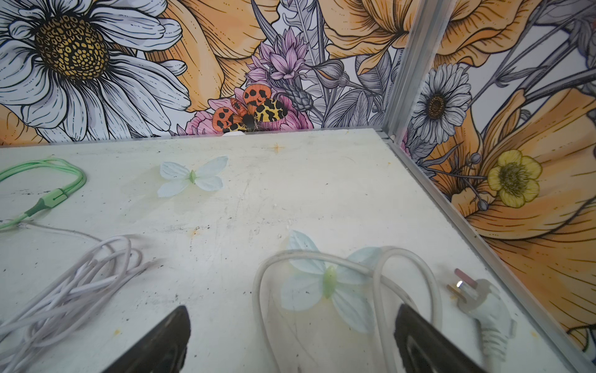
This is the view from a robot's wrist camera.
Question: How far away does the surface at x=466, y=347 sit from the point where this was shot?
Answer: 16.8 centimeters or so.

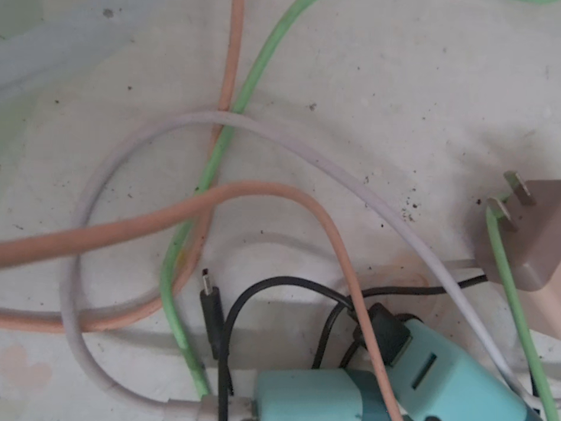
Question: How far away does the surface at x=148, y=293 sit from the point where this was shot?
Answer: 14.8 centimeters or so.

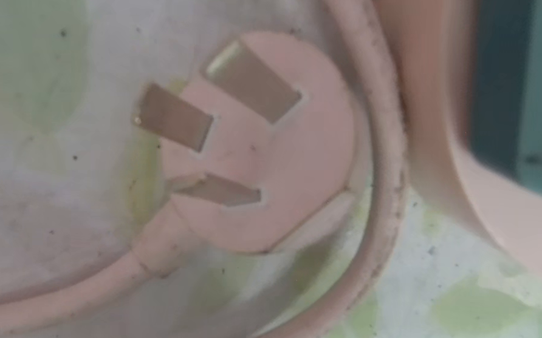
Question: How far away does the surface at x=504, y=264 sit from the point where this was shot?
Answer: 11.3 centimeters or so.

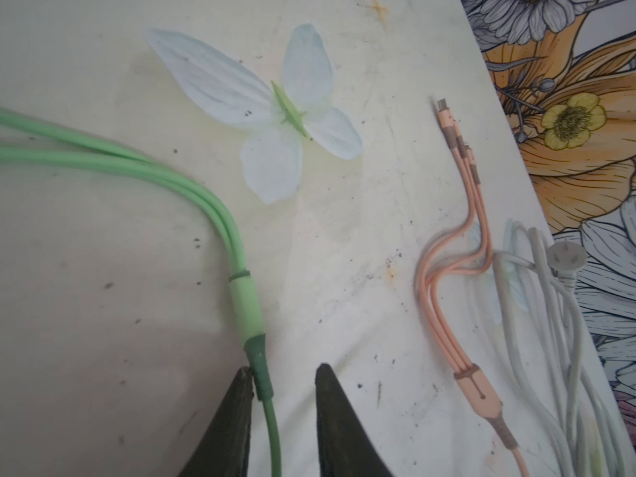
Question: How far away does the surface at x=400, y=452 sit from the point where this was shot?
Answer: 14.7 centimeters or so.

